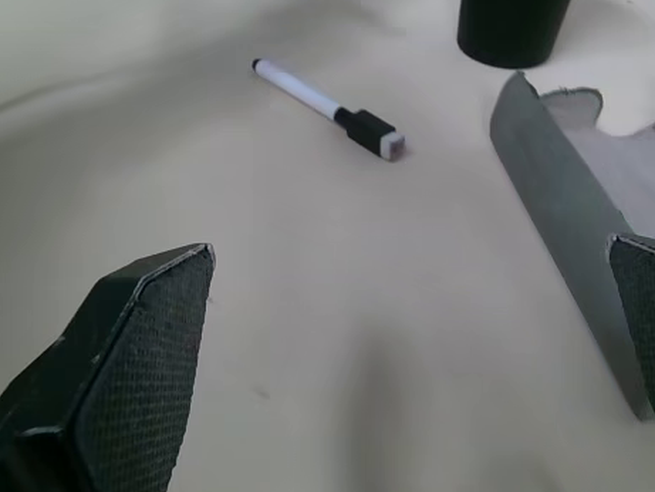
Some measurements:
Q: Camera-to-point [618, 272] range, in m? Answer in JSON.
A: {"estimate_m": 0.097}
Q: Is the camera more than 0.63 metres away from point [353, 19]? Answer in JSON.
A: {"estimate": false}
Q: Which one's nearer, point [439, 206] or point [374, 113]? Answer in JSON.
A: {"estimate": "point [439, 206]"}
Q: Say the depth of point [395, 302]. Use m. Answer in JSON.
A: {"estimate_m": 0.202}
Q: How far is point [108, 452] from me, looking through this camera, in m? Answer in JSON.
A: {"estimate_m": 0.063}
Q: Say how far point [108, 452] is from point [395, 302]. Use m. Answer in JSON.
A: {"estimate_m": 0.147}
